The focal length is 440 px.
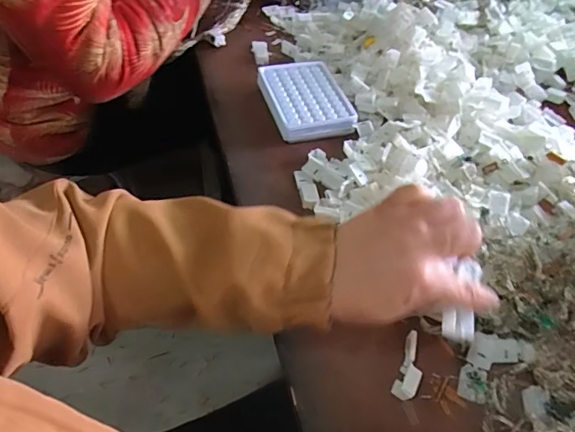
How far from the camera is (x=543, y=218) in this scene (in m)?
0.477

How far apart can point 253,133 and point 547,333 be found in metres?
0.387

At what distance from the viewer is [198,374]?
1088 millimetres

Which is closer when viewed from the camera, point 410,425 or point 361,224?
point 361,224

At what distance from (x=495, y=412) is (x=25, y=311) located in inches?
13.85

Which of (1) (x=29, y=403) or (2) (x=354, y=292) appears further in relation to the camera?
(2) (x=354, y=292)

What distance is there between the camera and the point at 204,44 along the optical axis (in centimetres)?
67.3

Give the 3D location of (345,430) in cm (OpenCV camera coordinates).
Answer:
(4.6, 17.1, 35.2)

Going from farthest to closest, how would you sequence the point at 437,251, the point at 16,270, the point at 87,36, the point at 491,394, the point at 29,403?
the point at 87,36 → the point at 491,394 → the point at 437,251 → the point at 16,270 → the point at 29,403

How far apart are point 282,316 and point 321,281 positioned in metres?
0.036

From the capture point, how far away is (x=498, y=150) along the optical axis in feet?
1.723

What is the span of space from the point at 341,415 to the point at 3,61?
0.659 m

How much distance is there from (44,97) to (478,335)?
2.249 feet

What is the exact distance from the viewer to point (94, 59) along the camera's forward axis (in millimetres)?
515

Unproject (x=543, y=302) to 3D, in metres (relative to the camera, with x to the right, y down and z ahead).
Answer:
(0.224, 0.075, 0.385)

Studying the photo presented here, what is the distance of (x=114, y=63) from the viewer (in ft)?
1.738

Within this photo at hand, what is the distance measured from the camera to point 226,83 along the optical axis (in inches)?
25.15

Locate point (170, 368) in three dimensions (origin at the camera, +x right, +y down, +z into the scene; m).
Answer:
(-0.290, 0.380, 1.101)

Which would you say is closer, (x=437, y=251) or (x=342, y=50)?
(x=437, y=251)

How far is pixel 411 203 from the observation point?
0.993 feet

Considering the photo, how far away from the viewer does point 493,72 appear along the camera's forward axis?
66.1cm

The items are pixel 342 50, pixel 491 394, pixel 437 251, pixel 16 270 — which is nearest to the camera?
pixel 16 270

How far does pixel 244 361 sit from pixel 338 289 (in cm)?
85.6
